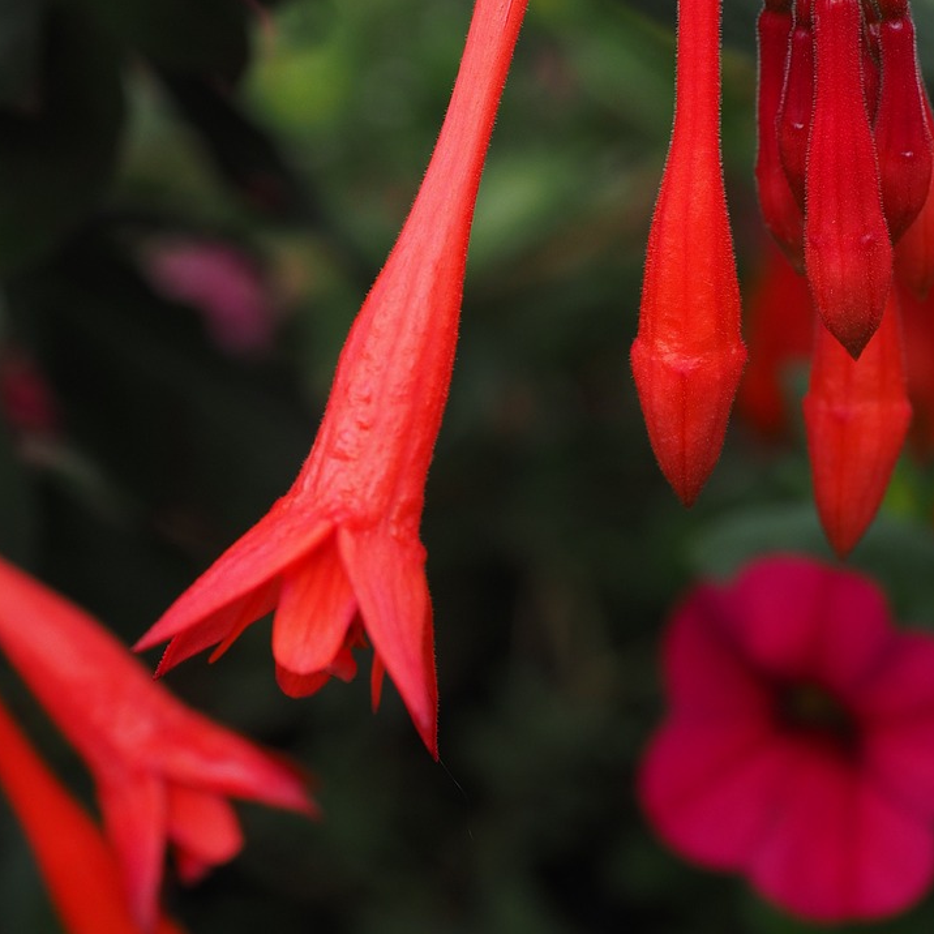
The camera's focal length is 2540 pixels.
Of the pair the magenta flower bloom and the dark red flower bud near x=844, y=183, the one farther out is the magenta flower bloom.
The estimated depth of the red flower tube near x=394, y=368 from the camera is 15.9cm.
